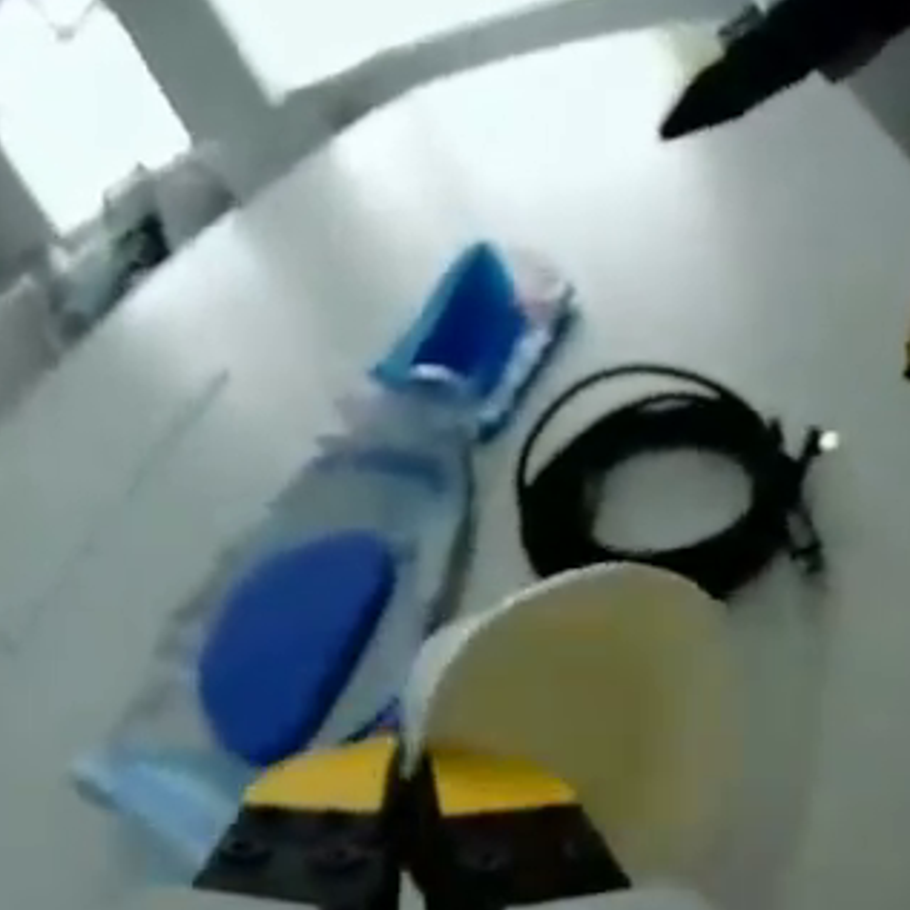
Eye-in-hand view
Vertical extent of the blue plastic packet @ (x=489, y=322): 1.5 inches
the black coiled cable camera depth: 9.2 inches
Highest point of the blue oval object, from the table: 0.6 inches
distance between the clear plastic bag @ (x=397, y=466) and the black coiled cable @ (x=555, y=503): 3.1 inches
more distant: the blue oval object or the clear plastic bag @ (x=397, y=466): The clear plastic bag
